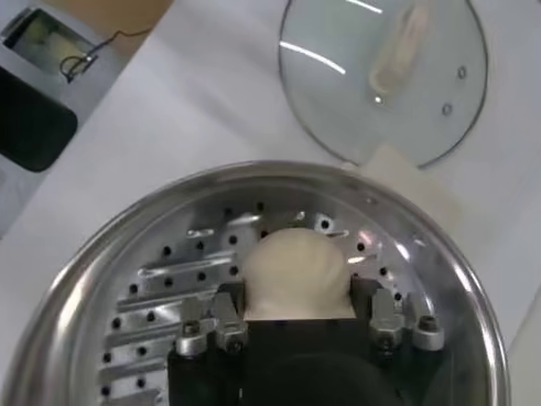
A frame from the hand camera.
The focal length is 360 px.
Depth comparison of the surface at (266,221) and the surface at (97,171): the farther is the surface at (97,171).
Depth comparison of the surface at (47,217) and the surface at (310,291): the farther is the surface at (47,217).
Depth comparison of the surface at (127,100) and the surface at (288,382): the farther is the surface at (127,100).
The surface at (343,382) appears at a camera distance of 119 mm.
